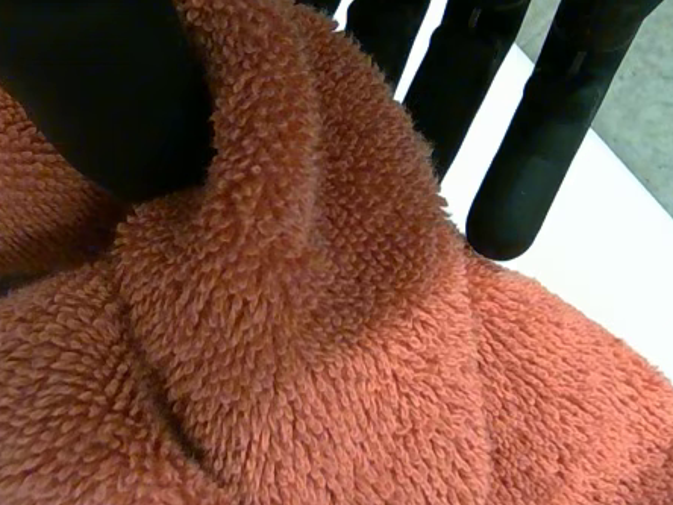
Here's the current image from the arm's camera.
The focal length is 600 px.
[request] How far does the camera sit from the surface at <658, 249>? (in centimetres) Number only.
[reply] 50.9
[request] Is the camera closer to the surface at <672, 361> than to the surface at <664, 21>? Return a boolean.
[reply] True
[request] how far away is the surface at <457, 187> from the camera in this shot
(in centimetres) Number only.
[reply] 32.2
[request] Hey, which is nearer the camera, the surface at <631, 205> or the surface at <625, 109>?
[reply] surface at <631, 205>
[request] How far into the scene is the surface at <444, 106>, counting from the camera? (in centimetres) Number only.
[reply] 14.1
